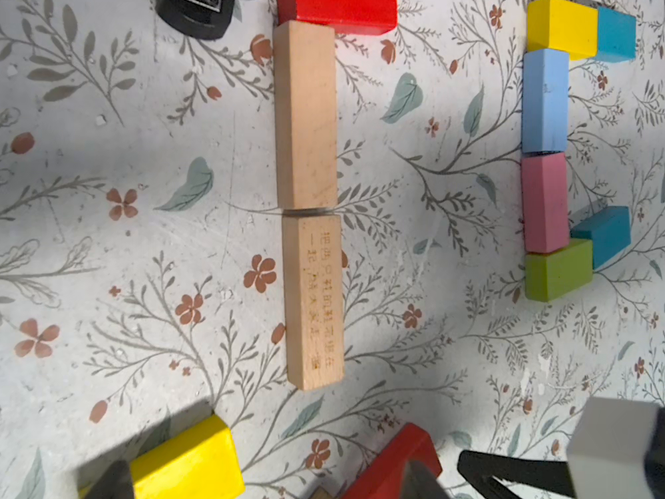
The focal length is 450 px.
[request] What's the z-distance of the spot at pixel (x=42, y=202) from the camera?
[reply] 0.142 m
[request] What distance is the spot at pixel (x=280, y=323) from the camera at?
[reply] 0.211 m
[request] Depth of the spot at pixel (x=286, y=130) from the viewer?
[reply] 0.192 m
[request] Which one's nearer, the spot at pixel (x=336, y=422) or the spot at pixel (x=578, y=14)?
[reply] The spot at pixel (x=336, y=422)
